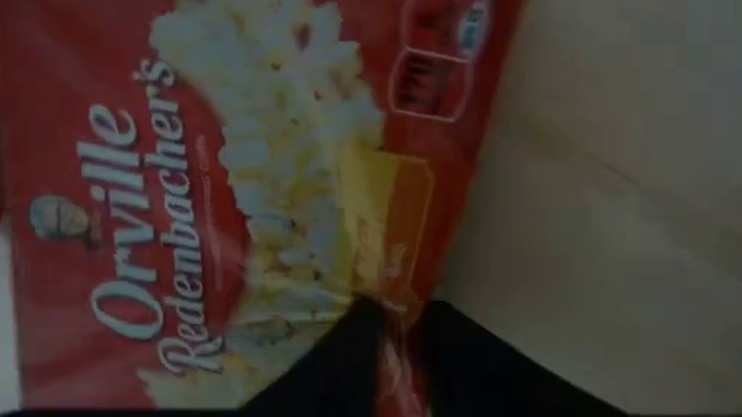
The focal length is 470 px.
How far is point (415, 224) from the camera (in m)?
0.10
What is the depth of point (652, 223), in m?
0.09
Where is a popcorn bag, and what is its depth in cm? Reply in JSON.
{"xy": [246, 112], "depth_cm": 9.5}
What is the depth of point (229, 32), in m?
0.09
